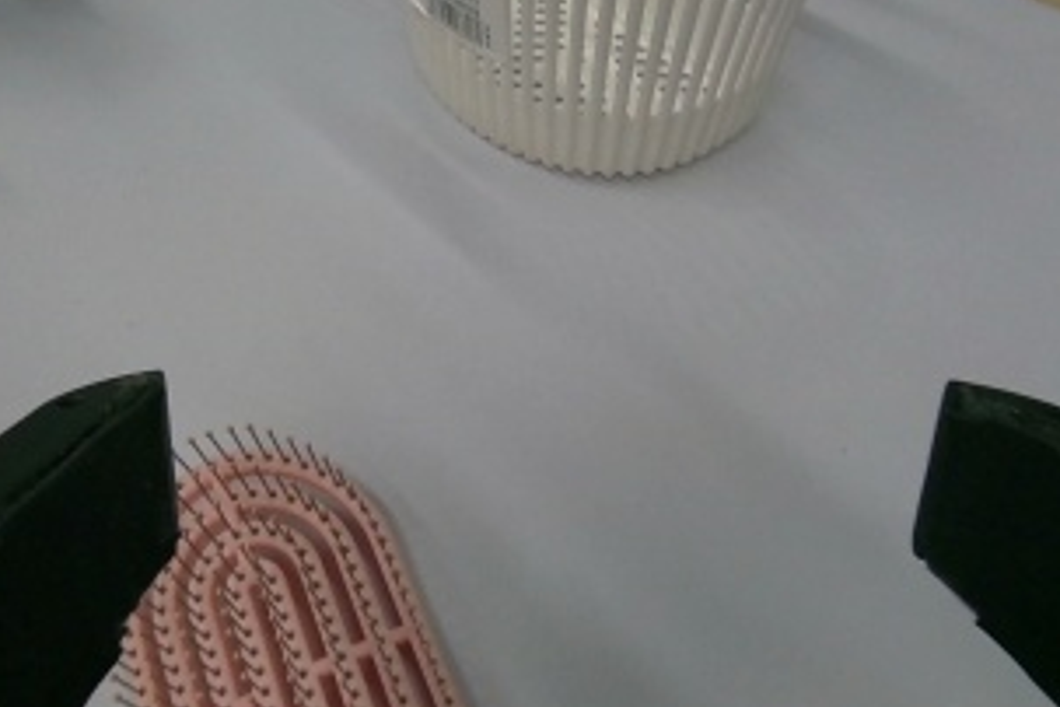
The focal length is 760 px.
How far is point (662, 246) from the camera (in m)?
0.261
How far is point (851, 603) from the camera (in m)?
0.193
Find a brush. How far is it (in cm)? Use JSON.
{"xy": [299, 617], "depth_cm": 18.5}
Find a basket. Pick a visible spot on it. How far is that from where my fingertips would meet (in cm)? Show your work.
Where the fingertips would meet: pixel (527, 383), depth ≈ 11.2 cm
Basket: pixel (620, 33), depth ≈ 22.7 cm
Ahead = object depth - fingertip depth = 22.7 - 11.2 = 11.5 cm
Right of the fingertips ≈ 3.7 cm
Down from the fingertips ≈ -9.8 cm
Distance = sqrt(ahead^2 + right^2 + down^2) = sqrt(11.5^2 + 3.7^2 + (-9.8)^2) = 15.6 cm
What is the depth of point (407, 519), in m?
0.212
